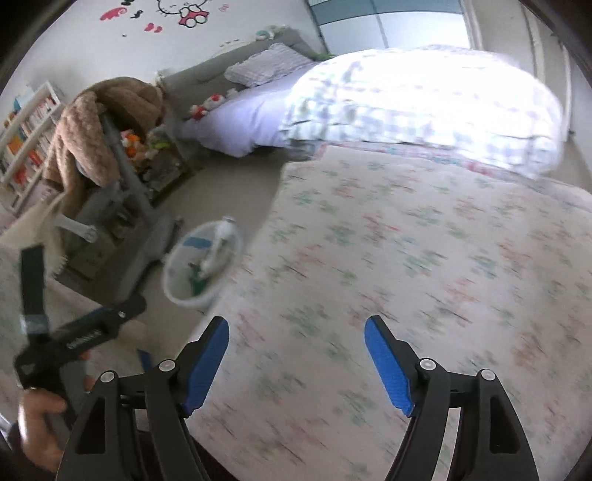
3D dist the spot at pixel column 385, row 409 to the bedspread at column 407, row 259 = 17.0cm
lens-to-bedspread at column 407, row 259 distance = 25.1cm
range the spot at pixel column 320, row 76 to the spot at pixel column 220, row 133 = 80.6cm
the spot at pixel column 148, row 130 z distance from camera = 76.9cm
